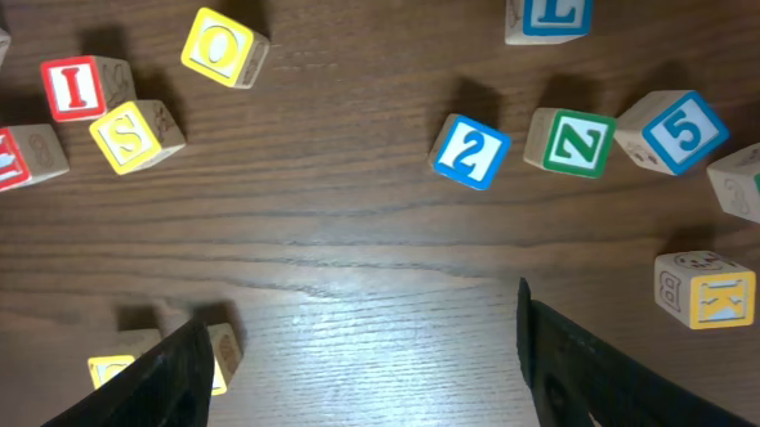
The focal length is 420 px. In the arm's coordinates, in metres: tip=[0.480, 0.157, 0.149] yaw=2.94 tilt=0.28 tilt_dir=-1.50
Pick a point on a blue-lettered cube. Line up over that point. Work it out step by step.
Blue-lettered cube: at (671, 131)
Where the gripper would land: (374, 211)
Offset right in the picture ≈ 0.141 m
Offset up in the picture ≈ 0.048 m
Picture right, in the arm's axes = (cos(yaw), sin(yaw)) = (cos(2.94), sin(2.94)) = (-0.980, 0.200)
Picture up, in the arm's axes = (-sin(yaw), cos(yaw)) = (-0.200, -0.980)
Move = offset right × picture right + offset up × picture up = 0.141 × (-0.980, 0.200) + 0.048 × (-0.200, -0.980) = (-0.148, -0.019) m
New position = tip + move = (0.480, 0.157) + (-0.148, -0.019) = (0.332, 0.138) m
Distance to move = √((-0.148)² + (-0.019)²) = 0.149 m
Lined up before the move (within 0.02 m)? 0.149 ≥ 0.02, so no
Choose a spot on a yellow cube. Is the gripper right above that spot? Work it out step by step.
Yellow cube: at (139, 136)
Where the gripper would land: (374, 211)
Offset right in the picture ≈ -0.122 m
Offset up in the picture ≈ 0.042 m
Picture right, in the arm's axes = (cos(yaw), sin(yaw)) = (cos(2.94), sin(2.94)) = (-0.980, 0.200)
Picture up, in the arm's axes = (-sin(yaw), cos(yaw)) = (-0.200, -0.980)
Move = offset right × picture right + offset up × picture up = -0.122 × (-0.980, 0.200) + 0.042 × (-0.200, -0.980) = (0.111, -0.066) m
New position = tip + move = (0.480, 0.157) + (0.111, -0.066) = (0.591, 0.091) m
Distance to move = √(0.111² + (-0.066)²) = 0.129 m
Lined up (within 0.02 m)? 0.129 ≥ 0.02, so no
